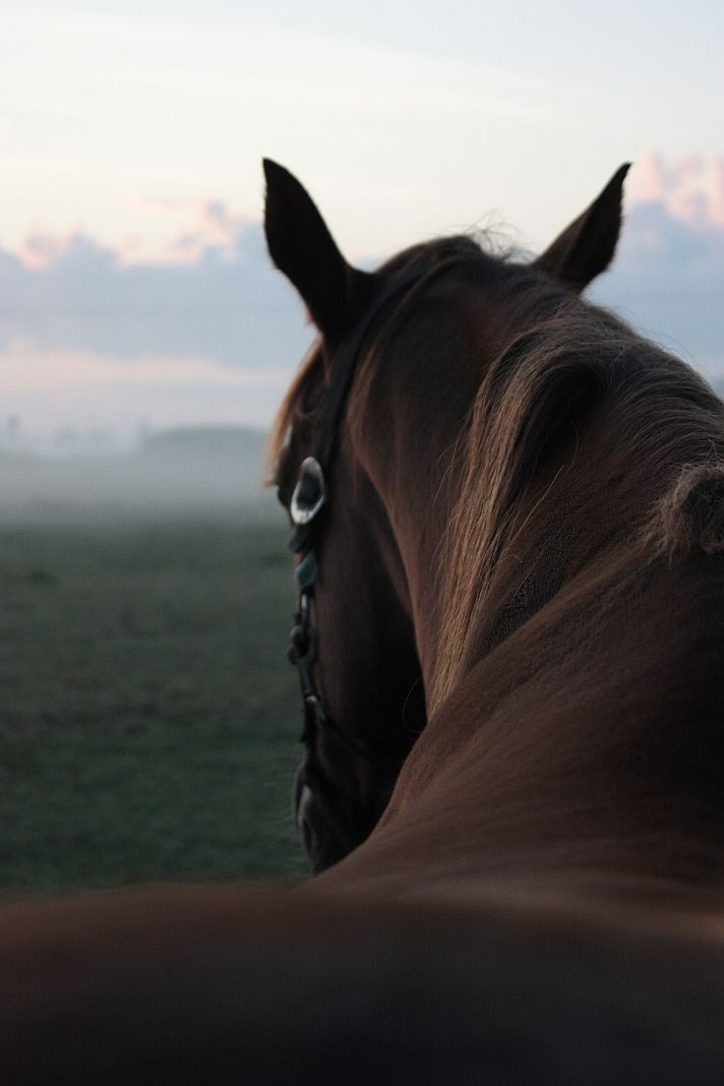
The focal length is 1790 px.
Give the 3D distance separating the metal buckle at (307, 492) and the bridle at (314, 528). Use m. Format: JSON Answer: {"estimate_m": 0.03}
Please give distance of the spot at (650, 638) from the spot at (525, 488). Use m. Format: JSON Answer: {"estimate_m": 0.25}
How far back from the lens is the bridle in m? Format: JSON Answer: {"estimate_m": 1.52}
Depth of the metal buckle at (307, 492) from the viewer in m? Format: JSON Answer: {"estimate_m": 1.52}
The spot at (332, 653) is how far from the camera in m? Format: JSON Answer: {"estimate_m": 1.54}
Estimate the distance between the camera and the spot at (525, 488). Use m. Format: JSON Answer: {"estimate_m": 1.20}
